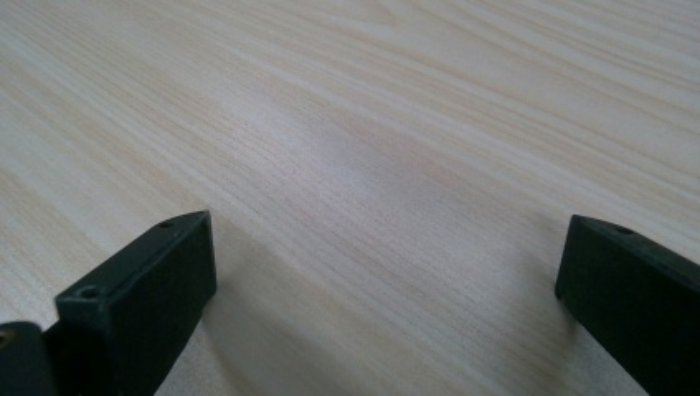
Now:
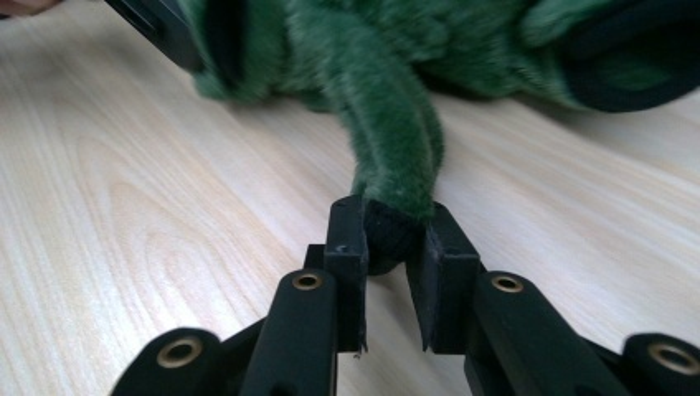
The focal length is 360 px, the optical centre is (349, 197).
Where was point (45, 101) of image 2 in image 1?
out of view
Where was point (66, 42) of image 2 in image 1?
out of view
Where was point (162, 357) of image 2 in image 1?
on the gripper
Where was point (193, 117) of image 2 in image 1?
out of view
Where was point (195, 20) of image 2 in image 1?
moved
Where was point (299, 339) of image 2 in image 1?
on the gripper
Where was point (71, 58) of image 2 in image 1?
out of view
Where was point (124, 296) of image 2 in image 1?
out of view
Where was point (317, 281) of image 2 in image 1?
on the gripper
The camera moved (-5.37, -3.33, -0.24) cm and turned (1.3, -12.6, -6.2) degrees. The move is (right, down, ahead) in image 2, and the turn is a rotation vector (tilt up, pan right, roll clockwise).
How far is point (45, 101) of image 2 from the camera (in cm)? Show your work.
Match in image 1: out of view, so can't triangulate
Depth by eye: about 20.5 cm
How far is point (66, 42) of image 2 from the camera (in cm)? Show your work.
Match in image 1: out of view, so can't triangulate
Depth by eye: about 23.3 cm
